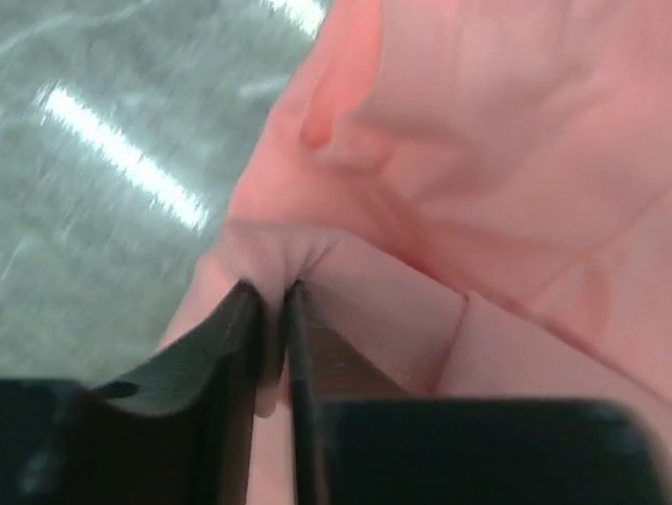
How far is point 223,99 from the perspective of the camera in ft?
0.654

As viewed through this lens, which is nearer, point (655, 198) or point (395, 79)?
point (395, 79)

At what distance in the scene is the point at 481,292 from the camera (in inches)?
7.92

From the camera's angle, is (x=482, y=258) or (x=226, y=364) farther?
(x=482, y=258)

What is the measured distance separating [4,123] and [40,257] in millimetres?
55

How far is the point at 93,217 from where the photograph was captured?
0.212 metres

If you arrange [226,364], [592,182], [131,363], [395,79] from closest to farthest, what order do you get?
1. [226,364]
2. [395,79]
3. [592,182]
4. [131,363]

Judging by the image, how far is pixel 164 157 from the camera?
8.09 inches

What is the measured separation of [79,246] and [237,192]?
0.069 m

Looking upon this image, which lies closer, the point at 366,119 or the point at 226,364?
the point at 226,364

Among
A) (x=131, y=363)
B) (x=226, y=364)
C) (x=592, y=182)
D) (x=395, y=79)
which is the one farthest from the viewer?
(x=131, y=363)

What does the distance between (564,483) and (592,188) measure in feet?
0.589

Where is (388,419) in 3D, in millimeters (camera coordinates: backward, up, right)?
(-33, -10, 3)

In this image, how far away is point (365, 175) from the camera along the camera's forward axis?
189 mm

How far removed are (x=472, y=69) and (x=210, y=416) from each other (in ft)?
0.437

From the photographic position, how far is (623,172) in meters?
0.191

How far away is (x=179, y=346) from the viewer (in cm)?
9.5

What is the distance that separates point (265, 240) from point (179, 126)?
0.231 feet

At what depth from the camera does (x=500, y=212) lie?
0.191m

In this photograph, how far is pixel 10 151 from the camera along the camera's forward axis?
204mm

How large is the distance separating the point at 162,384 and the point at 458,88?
0.421 feet

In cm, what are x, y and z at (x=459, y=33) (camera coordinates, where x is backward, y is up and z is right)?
(-16.6, 6.6, 3.7)

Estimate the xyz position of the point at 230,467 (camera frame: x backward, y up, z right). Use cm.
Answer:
(-9.9, -3.8, -1.9)
